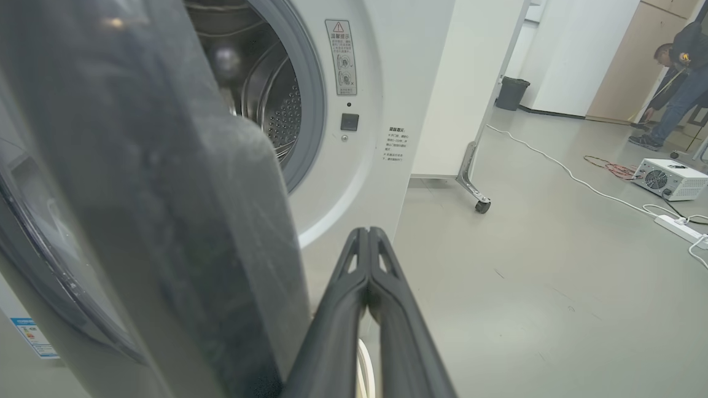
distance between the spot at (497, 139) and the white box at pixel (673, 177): 0.99 m.
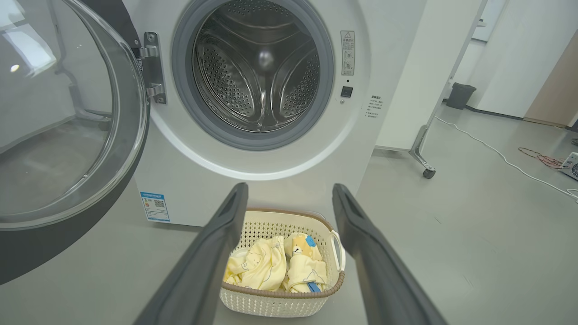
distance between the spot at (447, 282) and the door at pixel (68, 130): 0.95 m.
